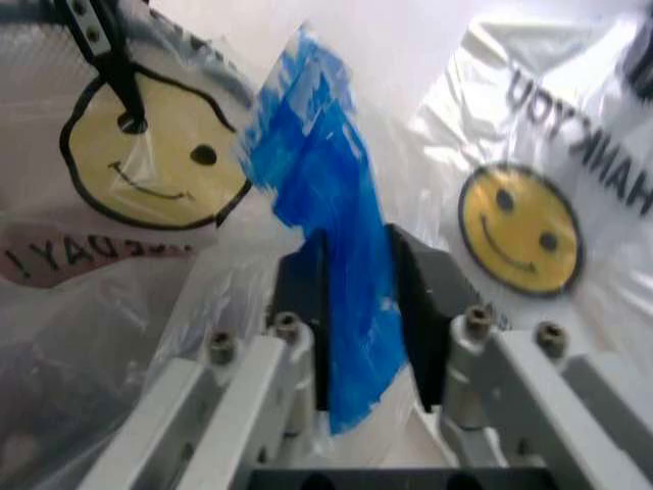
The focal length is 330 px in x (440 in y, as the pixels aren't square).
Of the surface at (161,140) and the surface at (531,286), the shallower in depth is the surface at (161,140).
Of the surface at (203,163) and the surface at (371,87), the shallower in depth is the surface at (203,163).
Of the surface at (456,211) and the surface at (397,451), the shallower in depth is the surface at (456,211).
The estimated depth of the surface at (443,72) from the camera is 37.3 centimetres.
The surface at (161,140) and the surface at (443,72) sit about 30.5 centimetres from each other.
